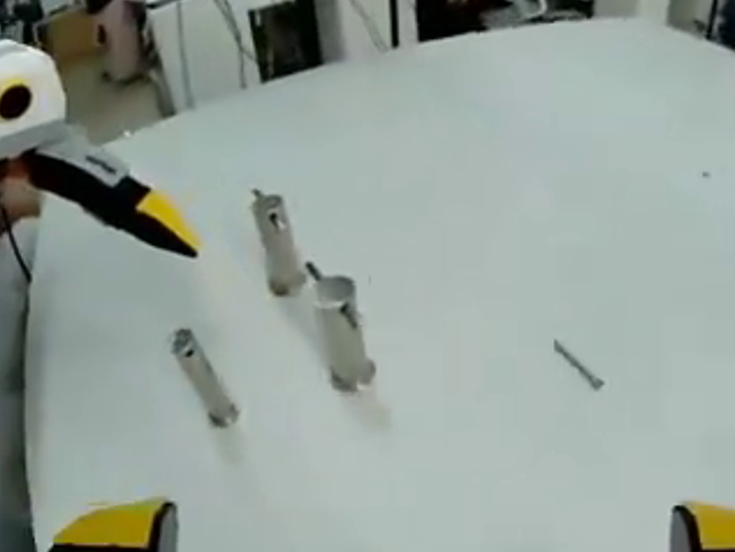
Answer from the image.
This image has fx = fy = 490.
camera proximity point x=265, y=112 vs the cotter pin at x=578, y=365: the cotter pin at x=578, y=365
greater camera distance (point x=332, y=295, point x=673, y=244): point x=673, y=244
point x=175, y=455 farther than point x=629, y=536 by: 6cm
